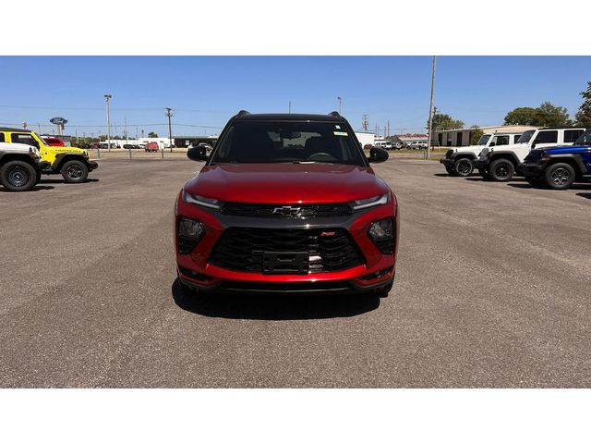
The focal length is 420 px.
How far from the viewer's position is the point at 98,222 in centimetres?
763

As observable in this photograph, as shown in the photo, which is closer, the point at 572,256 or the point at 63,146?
the point at 572,256

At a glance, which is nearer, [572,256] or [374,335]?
[374,335]

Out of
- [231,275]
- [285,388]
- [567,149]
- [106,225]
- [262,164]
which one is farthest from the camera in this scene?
[567,149]

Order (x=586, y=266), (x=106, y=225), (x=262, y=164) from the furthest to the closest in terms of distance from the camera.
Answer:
1. (x=106, y=225)
2. (x=586, y=266)
3. (x=262, y=164)

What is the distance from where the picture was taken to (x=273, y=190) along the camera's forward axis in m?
3.12

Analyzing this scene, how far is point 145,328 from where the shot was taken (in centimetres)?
317

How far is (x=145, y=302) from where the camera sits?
3.72 meters

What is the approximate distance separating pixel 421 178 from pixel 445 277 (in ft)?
47.0

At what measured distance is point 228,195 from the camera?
10.2ft

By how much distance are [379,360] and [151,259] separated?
3332mm

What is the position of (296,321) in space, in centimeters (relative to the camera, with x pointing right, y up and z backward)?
(1, -78, -330)

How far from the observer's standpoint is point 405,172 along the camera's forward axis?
21.6 metres

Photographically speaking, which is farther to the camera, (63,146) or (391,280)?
(63,146)

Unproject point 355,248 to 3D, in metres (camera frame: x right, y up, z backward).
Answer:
(0.45, -0.19, -3.08)

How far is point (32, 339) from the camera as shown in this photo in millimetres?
2984

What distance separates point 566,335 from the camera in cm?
311

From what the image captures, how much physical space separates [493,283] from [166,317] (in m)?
3.22

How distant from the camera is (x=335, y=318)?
3375mm

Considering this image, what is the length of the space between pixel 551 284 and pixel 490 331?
161cm

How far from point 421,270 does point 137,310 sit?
9.97ft

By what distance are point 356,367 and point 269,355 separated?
0.58 m

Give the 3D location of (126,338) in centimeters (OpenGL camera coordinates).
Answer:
(-122, -84, -303)
